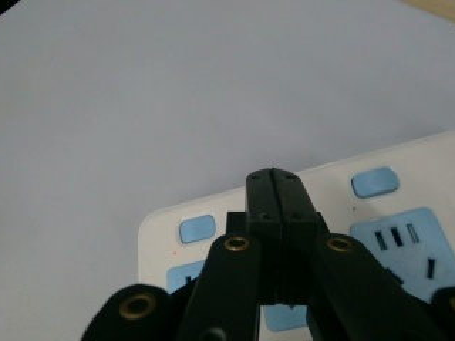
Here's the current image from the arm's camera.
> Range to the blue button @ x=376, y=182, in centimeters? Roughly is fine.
14 cm
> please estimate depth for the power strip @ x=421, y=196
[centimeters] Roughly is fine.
13 cm
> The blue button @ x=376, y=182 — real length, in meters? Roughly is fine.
0.02 m
